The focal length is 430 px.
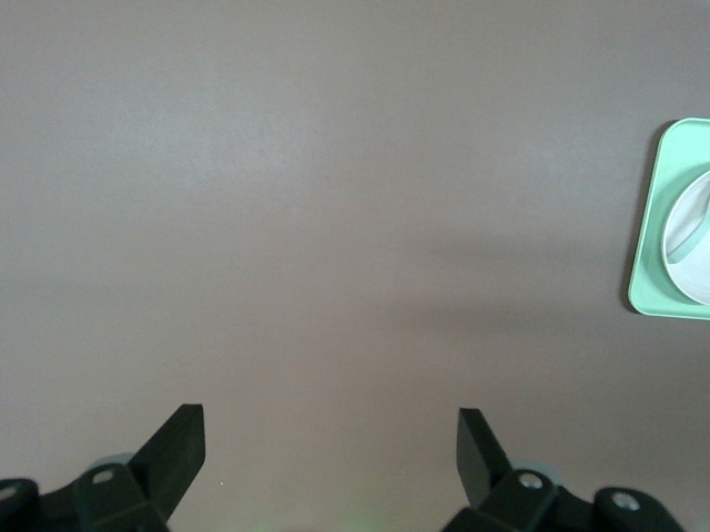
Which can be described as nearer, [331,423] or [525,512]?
[525,512]

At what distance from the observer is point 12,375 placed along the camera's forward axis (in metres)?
0.62

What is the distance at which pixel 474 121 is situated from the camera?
1.844 ft

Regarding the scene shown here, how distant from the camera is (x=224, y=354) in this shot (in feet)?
2.04

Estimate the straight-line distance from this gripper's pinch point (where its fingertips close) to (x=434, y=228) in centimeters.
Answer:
45.4

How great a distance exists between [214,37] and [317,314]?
385mm

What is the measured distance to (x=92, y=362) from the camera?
62.2 cm

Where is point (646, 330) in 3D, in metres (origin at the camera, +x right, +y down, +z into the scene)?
(0.417, 0.087, 0.618)

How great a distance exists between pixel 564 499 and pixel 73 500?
0.12 meters

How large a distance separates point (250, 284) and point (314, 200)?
5.84 inches

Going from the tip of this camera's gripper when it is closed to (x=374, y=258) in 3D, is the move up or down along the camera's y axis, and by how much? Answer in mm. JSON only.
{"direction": "up", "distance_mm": 79}

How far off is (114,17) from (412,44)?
0.38 meters

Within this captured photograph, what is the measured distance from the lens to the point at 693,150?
0.56 metres

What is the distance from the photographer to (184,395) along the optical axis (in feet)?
2.08

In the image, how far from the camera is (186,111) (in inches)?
21.95

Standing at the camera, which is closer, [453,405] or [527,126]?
[527,126]

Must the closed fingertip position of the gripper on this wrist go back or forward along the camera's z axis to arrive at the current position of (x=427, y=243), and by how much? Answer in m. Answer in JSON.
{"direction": "forward", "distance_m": 0.427}

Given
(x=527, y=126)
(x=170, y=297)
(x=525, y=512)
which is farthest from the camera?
(x=170, y=297)

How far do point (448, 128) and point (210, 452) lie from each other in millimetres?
585

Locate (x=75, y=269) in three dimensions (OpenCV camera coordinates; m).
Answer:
(-0.395, -0.001, 0.596)

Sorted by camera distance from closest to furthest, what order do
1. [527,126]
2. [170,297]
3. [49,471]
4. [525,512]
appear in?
[525,512] → [527,126] → [170,297] → [49,471]

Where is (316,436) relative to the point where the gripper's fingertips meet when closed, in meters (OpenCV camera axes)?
(-0.053, 0.187, 0.481)

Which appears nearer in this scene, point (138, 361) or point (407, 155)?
point (407, 155)

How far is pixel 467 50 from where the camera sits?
545 millimetres

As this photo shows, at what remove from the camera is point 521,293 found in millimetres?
606

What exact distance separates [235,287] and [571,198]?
0.48 m

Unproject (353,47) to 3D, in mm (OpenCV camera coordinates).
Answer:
(-7, -285, 544)
